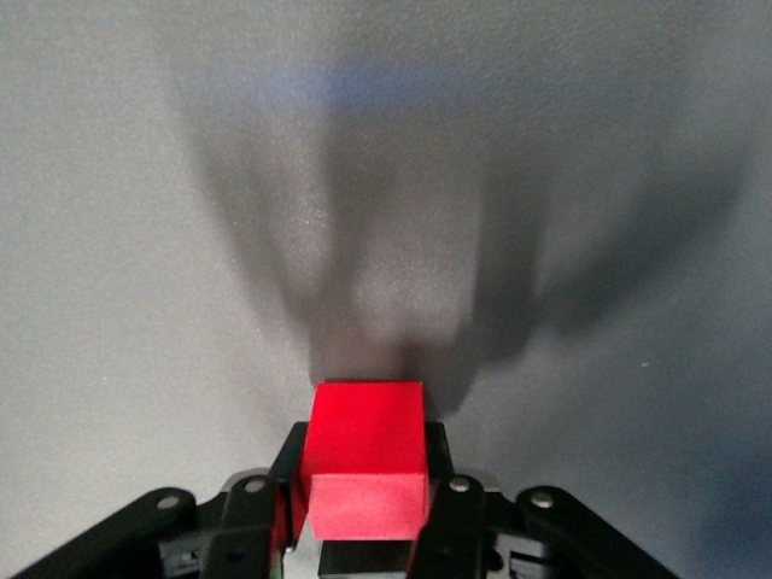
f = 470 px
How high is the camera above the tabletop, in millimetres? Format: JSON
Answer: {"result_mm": 117}
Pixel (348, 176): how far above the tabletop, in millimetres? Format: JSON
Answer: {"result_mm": 0}
